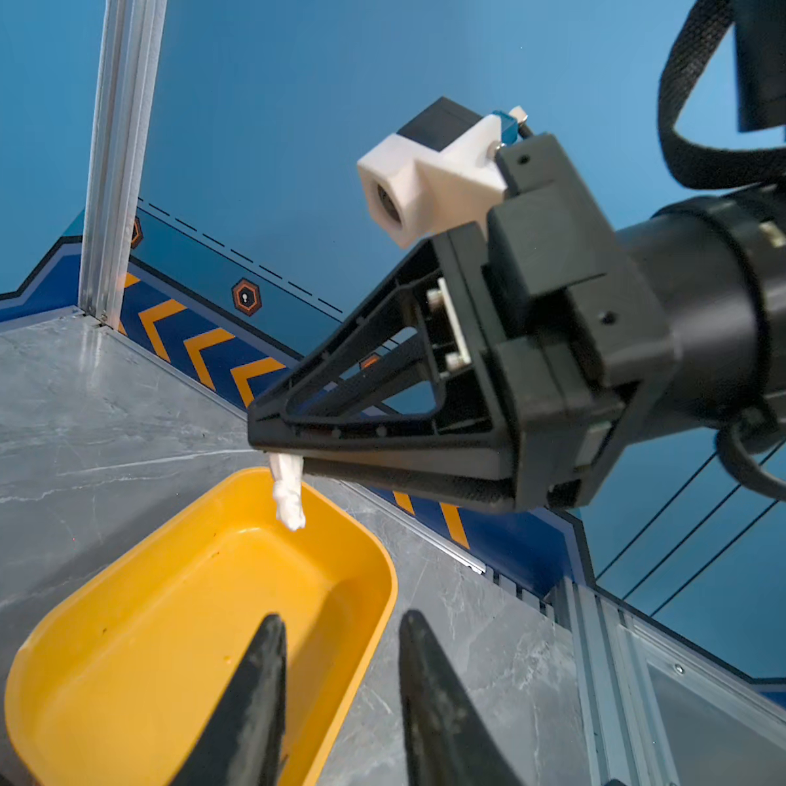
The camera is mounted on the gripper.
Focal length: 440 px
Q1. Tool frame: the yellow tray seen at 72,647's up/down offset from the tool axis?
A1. down by 0.162 m

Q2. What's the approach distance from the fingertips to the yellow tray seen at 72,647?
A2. 0.111 m

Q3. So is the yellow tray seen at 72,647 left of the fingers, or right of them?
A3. left

